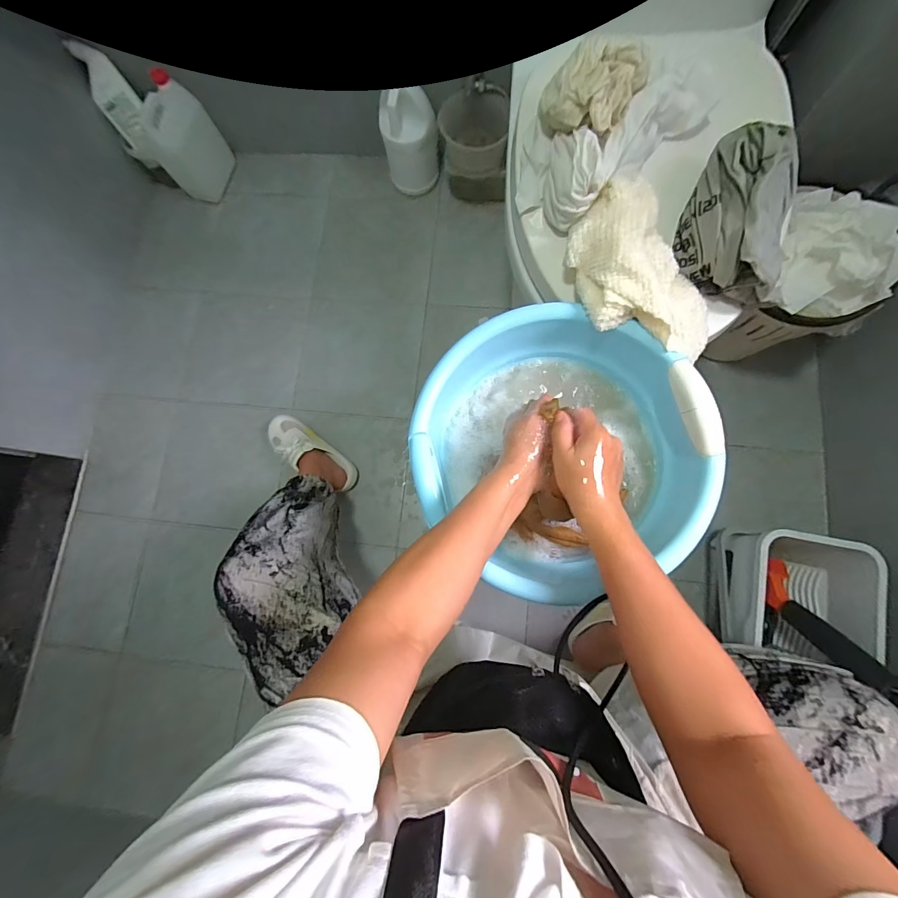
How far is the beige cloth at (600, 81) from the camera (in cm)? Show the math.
Endpoints: (625, 39), (552, 136)
True size ~ 14.1 cm
Size in the image = sqrt((625 - 552)**2 + (136 - 39)**2) = 121 px
Focal length ~ 390 px
Distance from the camera = focal length * true size / size in the image = 390 * 14.1 / 121 = 45.4 cm
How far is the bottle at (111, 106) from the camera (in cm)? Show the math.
Endpoints: (71, 39), (159, 167)
True size ~ 37.6 cm
Size in the image = sqrt((159 - 71)**2 + (167 - 39)**2) = 155 px
Distance from the camera = focal length * true size / size in the image = 390 * 37.6 / 155 = 94.6 cm
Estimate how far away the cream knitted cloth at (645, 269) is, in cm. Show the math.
Endpoints: (608, 181), (692, 362)
True size ~ 23.0 cm
Size in the image = sqrt((692 - 608)**2 + (362 - 181)**2) = 200 px
Distance from the camera = focal length * true size / size in the image = 390 * 23.0 / 200 = 44.9 cm
